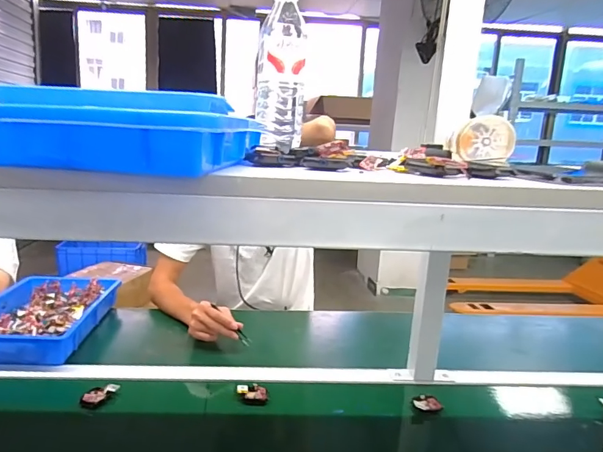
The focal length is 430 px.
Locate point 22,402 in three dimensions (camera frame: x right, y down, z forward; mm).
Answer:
(-818, 519, 1204)

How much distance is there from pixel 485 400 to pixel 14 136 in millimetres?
830

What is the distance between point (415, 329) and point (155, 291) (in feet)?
2.023

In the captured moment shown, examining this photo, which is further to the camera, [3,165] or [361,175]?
[361,175]

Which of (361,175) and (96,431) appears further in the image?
(96,431)

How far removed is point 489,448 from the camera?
805 millimetres

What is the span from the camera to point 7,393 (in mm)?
1169

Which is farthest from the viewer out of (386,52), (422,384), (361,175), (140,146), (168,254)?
(386,52)

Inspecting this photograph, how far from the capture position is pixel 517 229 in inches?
14.43

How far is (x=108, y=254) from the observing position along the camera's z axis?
264.5cm

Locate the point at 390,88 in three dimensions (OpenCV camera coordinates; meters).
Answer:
(0.517, -0.822, 2.647)

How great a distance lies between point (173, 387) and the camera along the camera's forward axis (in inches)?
30.15

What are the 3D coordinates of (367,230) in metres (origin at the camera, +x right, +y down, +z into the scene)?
(0.051, 0.004, 0.350)

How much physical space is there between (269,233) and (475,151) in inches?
13.75

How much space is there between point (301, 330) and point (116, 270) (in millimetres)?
1653

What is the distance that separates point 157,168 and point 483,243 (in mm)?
266

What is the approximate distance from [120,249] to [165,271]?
5.802 feet

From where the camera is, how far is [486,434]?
0.809 metres

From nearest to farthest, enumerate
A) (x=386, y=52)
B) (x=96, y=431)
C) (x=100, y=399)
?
(x=100, y=399) → (x=96, y=431) → (x=386, y=52)

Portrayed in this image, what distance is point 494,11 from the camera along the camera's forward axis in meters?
2.399

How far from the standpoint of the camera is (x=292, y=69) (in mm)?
561

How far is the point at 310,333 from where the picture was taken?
1.140 metres

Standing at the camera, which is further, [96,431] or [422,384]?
[96,431]
